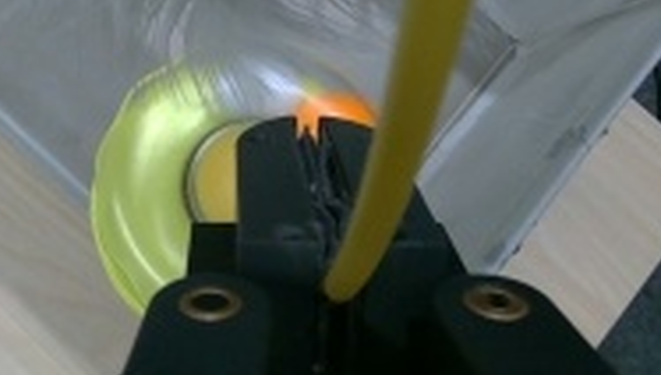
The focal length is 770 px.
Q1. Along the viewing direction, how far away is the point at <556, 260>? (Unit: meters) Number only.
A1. 0.525

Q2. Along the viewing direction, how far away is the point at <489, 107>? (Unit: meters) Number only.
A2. 0.512

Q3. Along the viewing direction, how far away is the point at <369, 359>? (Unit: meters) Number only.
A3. 0.082

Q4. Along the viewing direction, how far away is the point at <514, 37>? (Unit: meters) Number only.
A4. 0.524

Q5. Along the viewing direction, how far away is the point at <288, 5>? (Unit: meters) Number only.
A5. 0.496

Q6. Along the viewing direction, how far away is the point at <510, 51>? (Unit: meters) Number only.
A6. 0.525

